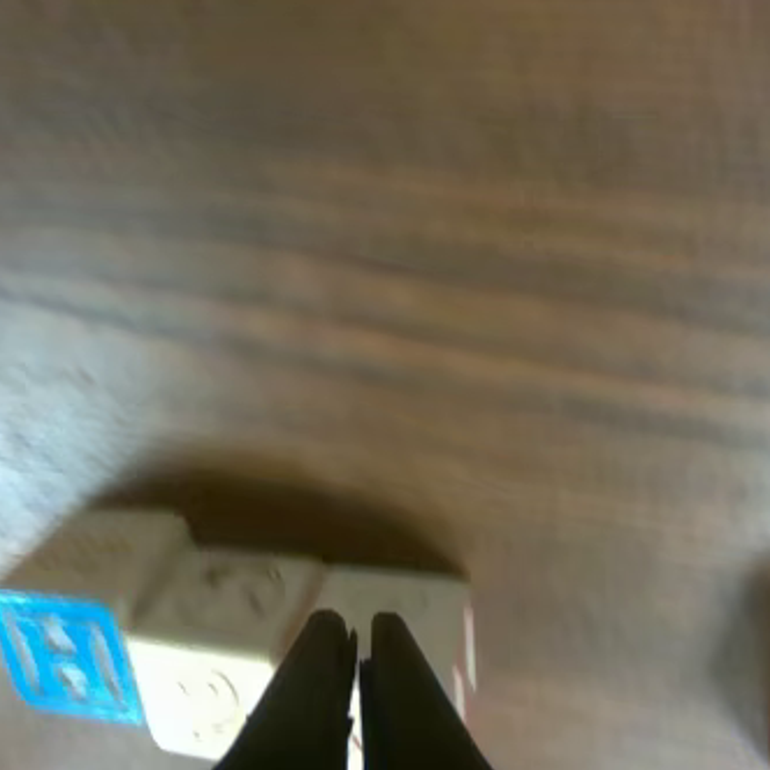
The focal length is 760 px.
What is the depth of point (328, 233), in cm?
12.9
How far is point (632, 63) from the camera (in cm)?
10.6
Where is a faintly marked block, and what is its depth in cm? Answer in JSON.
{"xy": [212, 632], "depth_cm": 13.6}
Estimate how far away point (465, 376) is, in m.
0.13
